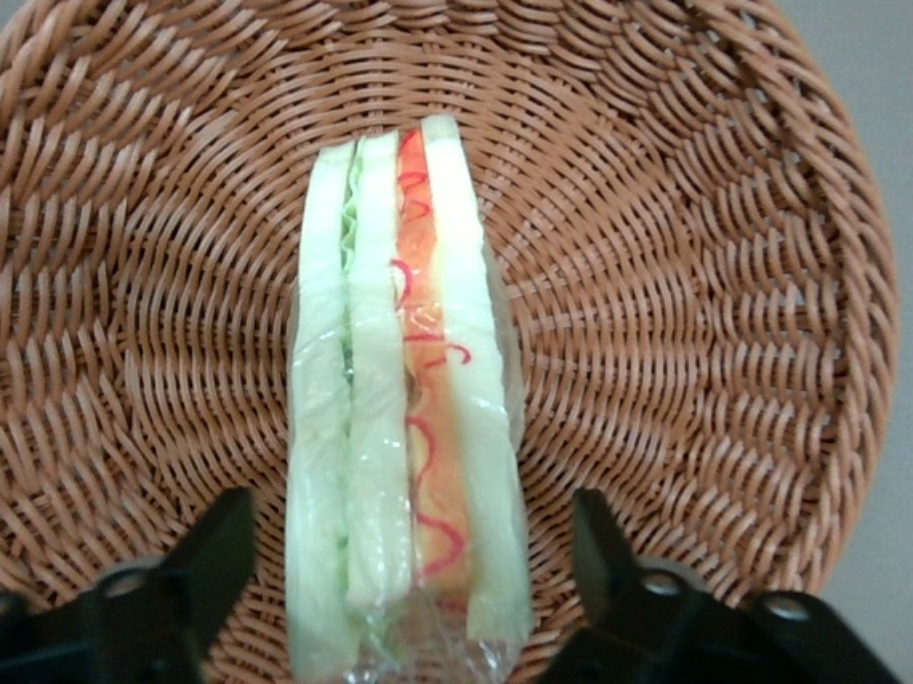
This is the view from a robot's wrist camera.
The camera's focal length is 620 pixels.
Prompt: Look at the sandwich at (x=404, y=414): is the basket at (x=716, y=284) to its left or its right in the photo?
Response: right

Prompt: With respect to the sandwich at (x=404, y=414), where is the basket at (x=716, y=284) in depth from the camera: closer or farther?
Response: farther

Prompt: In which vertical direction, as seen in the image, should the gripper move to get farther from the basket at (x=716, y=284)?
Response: down

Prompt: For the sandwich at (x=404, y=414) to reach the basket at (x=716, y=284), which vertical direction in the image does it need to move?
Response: up

